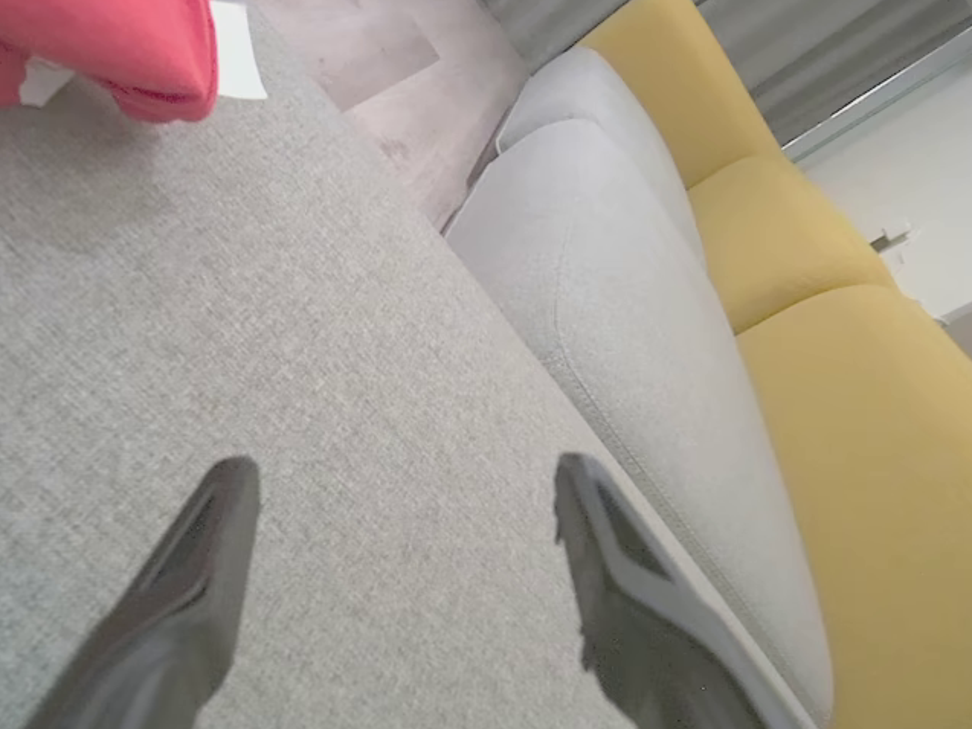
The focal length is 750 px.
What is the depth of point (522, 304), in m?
0.683
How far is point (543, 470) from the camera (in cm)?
32.8
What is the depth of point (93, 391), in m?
0.165
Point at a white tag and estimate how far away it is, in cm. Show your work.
Pixel: (237, 55)
Edge pixels: (234, 3), (242, 97)
Apparent size = sqrt((242 - 234)**2 + (97 - 3)**2) = 94 px
Physical size ~ 2.6 cm
Depth = focal length * physical size / apparent size = 750 * 2.6 / 94 = 20.7 cm
